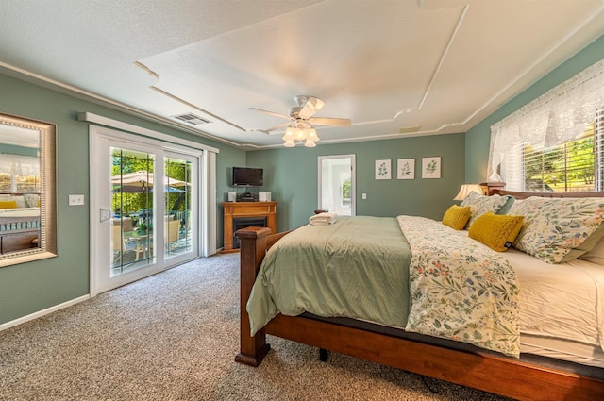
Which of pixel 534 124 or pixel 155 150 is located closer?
pixel 534 124

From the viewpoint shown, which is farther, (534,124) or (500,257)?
(534,124)

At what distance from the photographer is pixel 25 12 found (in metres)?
1.35

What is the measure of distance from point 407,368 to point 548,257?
1010 mm

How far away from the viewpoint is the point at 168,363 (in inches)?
61.4

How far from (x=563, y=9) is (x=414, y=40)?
839mm

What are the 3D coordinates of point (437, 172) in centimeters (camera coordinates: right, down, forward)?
(258, -54, 415)

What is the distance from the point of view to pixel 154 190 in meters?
3.33

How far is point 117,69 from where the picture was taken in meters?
1.97

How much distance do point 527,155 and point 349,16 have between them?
8.42 feet

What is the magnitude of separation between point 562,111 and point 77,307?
5.01 meters

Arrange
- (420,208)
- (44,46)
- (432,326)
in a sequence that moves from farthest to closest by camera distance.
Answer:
1. (420,208)
2. (44,46)
3. (432,326)

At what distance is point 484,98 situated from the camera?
8.64 ft

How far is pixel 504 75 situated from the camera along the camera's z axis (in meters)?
2.10

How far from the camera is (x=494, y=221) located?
5.11 ft

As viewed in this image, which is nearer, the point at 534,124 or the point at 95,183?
the point at 534,124

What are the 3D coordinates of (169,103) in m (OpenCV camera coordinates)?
(-1.65, -1.21, 2.72)

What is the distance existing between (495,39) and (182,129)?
4051 mm

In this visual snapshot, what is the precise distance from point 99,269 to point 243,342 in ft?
7.64

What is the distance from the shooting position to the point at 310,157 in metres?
4.96

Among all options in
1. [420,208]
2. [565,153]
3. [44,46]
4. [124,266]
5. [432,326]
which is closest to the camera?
[432,326]

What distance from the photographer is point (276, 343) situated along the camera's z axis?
5.87 ft

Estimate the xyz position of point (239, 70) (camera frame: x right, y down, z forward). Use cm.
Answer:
(-59, -122, 204)
